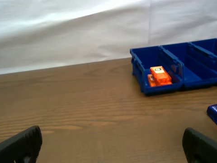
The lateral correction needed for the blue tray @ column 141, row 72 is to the right.
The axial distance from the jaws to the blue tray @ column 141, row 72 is 0.29 m.
